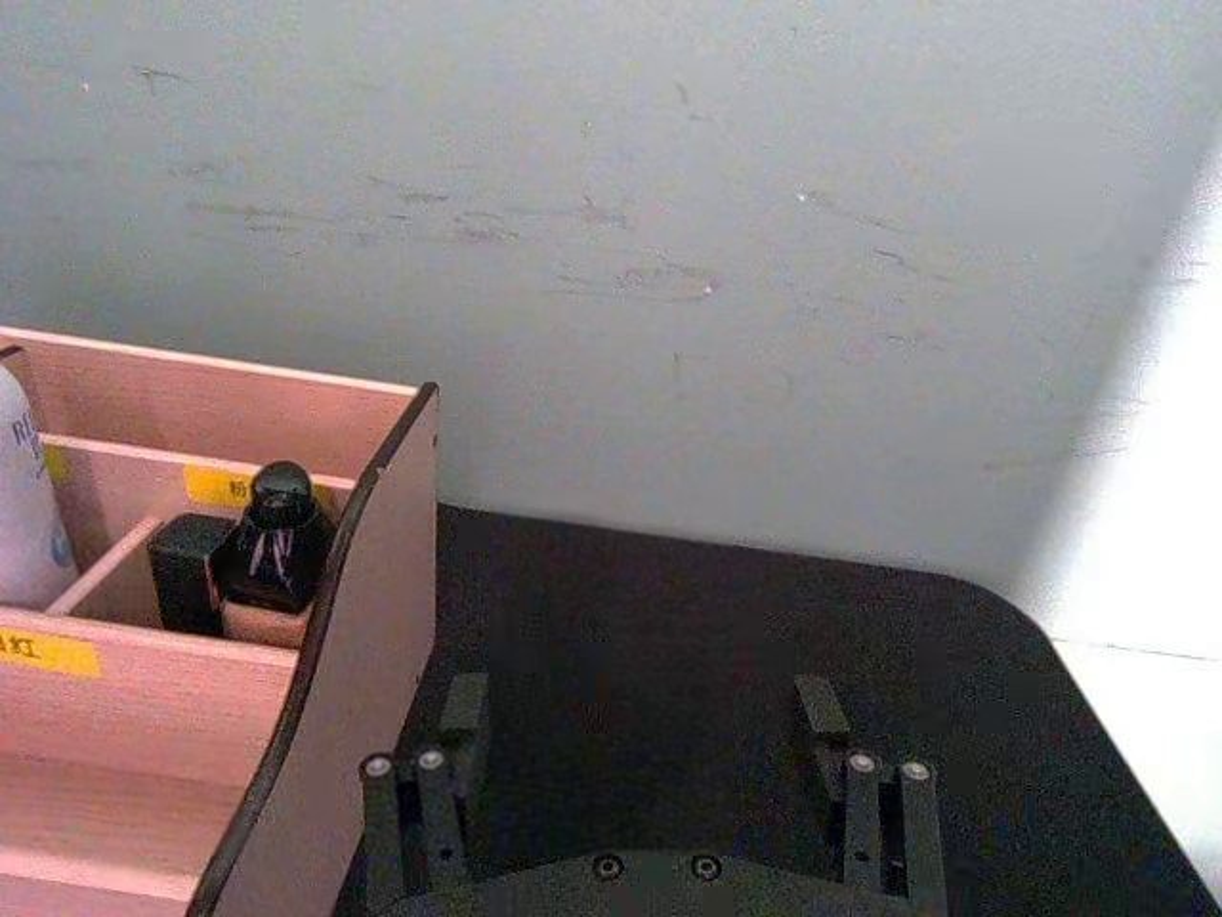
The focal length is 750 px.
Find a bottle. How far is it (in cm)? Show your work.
Position in the image: (270, 564)
Edges: (251, 604), (310, 482)
Span in pixels = sqrt((310 - 251)^2 + (604 - 482)^2) = 136 px
Actual span ≈ 4.0 cm
Depth = focal length * actual span / span in pixels = 750 * 4.0 / 136 = 22.1 cm
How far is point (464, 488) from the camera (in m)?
0.464
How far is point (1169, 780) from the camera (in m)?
0.550
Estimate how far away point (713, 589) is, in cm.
42.4
